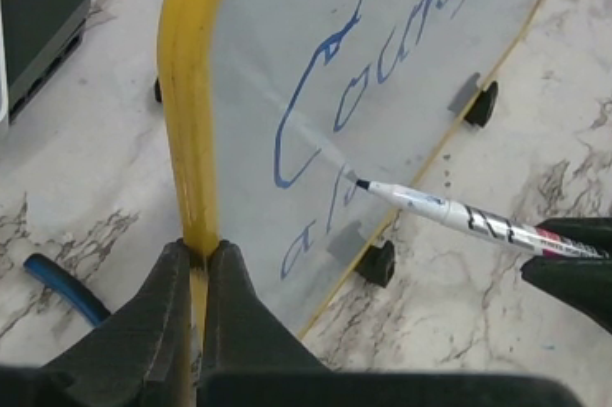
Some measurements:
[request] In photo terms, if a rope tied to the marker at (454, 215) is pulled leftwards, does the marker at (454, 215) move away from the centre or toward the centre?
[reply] toward the centre
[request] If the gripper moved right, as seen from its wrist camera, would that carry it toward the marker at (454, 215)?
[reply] yes
